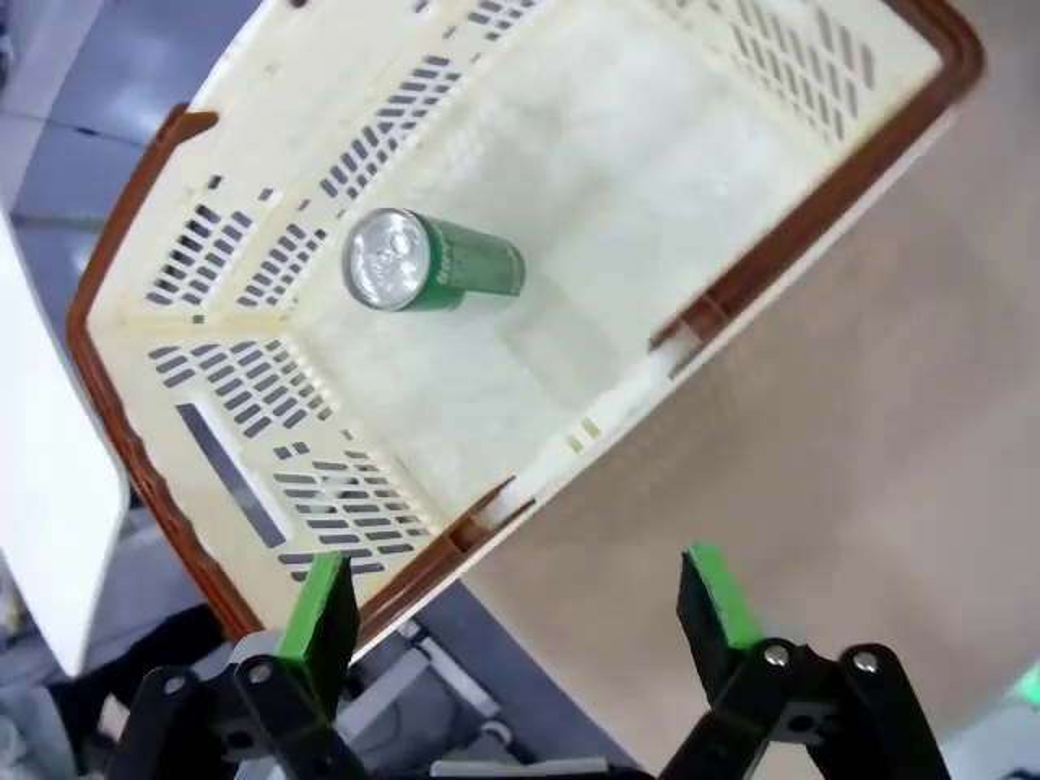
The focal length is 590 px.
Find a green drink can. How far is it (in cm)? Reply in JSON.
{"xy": [410, 260], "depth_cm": 27.1}
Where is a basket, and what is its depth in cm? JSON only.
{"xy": [667, 150], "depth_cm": 34.6}
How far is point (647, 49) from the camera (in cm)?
34.0
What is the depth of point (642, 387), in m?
0.175
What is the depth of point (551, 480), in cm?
19.1
